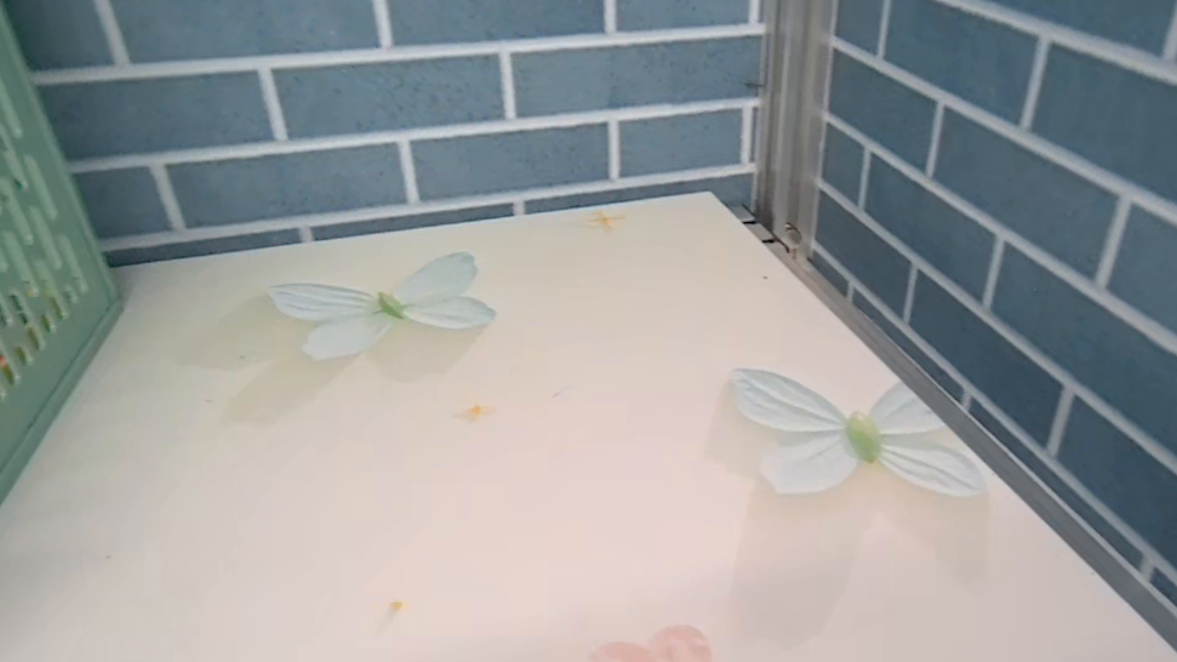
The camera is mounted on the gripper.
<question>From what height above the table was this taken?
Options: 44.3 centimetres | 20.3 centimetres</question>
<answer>20.3 centimetres</answer>
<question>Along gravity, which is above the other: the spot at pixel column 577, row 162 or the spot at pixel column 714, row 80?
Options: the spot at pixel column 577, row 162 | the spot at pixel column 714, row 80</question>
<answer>the spot at pixel column 714, row 80</answer>
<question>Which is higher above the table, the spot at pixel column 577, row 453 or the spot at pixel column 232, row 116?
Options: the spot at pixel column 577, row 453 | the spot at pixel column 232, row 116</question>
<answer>the spot at pixel column 232, row 116</answer>
